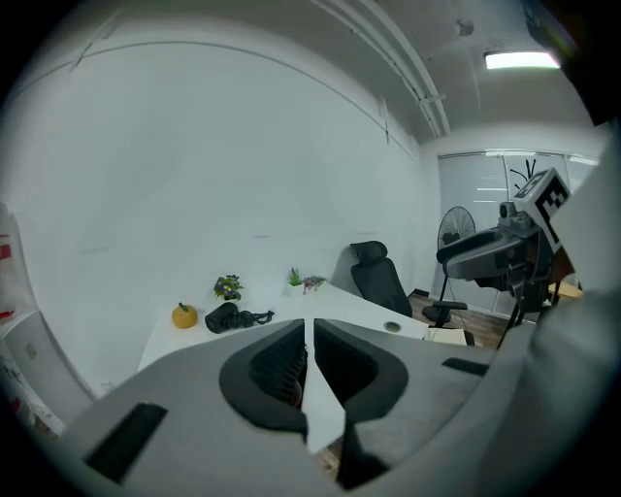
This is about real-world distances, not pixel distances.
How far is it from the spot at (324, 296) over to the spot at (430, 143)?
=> 311.4 cm
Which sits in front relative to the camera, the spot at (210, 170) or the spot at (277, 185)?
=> The spot at (210, 170)
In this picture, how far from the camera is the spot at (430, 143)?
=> 179.9 cm
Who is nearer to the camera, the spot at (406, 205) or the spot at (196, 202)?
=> The spot at (196, 202)
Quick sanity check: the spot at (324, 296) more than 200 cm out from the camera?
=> No
